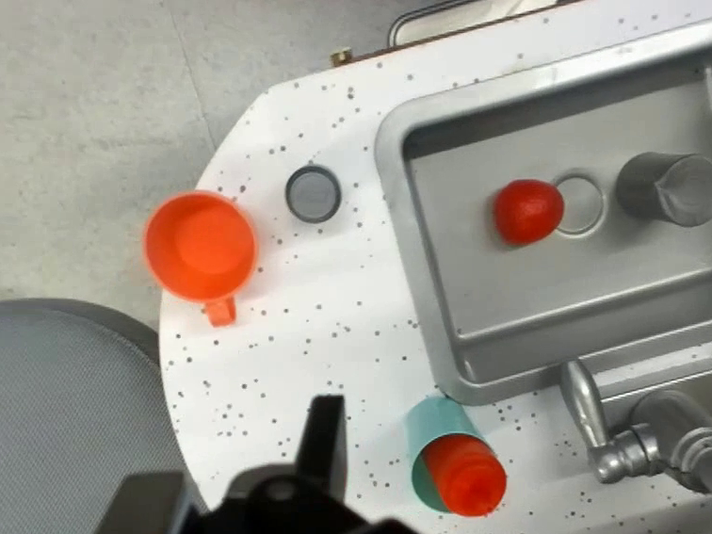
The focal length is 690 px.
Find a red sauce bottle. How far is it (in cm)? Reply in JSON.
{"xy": [466, 477], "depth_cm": 34.1}
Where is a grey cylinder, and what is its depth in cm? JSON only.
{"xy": [312, 194], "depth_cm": 33.7}
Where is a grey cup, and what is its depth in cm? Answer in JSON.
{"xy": [669, 187], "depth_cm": 40.5}
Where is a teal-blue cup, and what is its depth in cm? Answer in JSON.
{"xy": [437, 417], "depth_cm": 39.6}
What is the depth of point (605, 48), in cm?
37.7
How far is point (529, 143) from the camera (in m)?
0.45
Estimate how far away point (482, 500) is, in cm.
34.2
